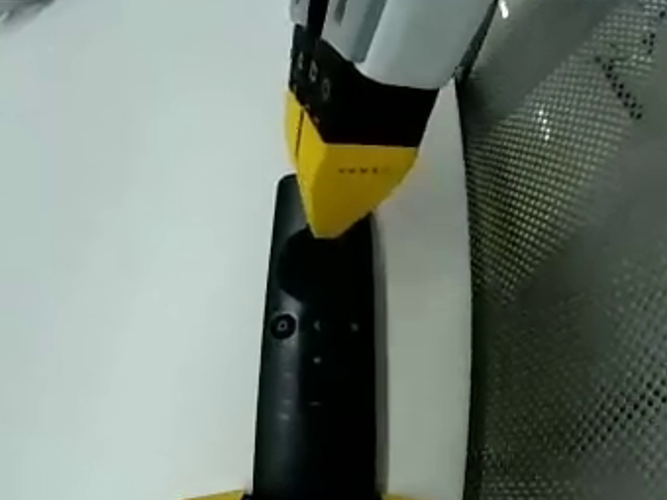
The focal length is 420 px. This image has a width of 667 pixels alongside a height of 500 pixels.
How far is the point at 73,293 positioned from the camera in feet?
0.508

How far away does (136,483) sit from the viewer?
0.117 meters

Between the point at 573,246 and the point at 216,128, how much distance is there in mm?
177

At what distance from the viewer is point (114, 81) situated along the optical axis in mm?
233

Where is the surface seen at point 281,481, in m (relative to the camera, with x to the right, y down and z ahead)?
(-0.014, 0.064, 0.102)

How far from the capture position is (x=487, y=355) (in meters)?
0.152

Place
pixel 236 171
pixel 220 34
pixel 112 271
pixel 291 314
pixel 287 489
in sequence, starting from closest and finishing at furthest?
pixel 287 489 → pixel 291 314 → pixel 112 271 → pixel 236 171 → pixel 220 34

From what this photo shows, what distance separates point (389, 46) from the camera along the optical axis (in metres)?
0.071

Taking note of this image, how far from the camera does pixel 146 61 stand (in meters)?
0.243

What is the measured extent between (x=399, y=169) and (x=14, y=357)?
0.173 metres

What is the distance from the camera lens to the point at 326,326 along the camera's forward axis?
0.401 feet

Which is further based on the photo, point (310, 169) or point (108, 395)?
point (108, 395)

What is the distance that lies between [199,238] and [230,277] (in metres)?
0.025

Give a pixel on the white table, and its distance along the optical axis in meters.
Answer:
(26,295), 0.153 meters

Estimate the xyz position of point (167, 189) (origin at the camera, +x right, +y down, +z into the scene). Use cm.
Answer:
(-7.7, -3.0, 18.3)

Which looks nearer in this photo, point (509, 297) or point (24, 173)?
point (509, 297)

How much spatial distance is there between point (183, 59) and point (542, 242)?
0.775ft

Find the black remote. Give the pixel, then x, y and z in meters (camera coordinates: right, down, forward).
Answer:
(314, 395), at (-0.005, 0.041, 0.113)

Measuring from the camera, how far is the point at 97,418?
12.8 centimetres
